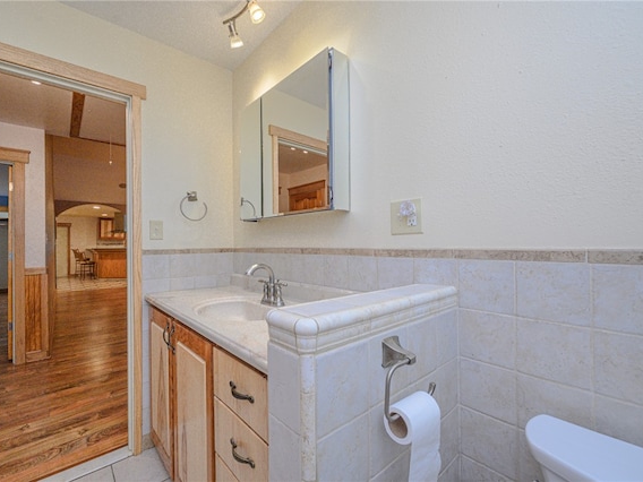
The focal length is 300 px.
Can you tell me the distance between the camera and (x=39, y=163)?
303 centimetres

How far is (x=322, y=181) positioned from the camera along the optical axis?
1.38 m

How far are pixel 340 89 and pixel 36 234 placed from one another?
3494 mm

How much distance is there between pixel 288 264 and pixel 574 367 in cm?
123

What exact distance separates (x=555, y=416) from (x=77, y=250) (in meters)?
13.5

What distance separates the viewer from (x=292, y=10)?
1627mm

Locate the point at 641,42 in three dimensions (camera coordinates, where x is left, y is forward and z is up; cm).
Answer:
(-73, 72, 45)

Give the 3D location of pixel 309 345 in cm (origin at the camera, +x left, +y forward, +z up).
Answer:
(2, 59, -21)

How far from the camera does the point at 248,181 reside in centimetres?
194

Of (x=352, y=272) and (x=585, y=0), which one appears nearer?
(x=585, y=0)

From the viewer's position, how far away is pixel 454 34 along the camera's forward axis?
40.5 inches

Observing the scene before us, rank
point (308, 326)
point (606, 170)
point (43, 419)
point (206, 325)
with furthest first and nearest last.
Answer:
point (43, 419) → point (206, 325) → point (606, 170) → point (308, 326)

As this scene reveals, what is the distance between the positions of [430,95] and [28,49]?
188 centimetres

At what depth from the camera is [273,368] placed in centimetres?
66

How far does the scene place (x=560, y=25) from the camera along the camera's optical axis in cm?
83

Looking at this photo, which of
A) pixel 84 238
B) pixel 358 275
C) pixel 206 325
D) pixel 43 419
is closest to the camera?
pixel 206 325

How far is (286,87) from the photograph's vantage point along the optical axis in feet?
5.27

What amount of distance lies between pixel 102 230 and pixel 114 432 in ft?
38.0

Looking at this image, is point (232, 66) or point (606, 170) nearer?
point (606, 170)

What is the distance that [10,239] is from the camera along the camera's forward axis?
2.89 m

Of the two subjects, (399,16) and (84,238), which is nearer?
(399,16)

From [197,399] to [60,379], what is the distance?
2.33m

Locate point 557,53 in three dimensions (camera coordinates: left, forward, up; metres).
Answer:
(-0.63, 0.83, 0.50)
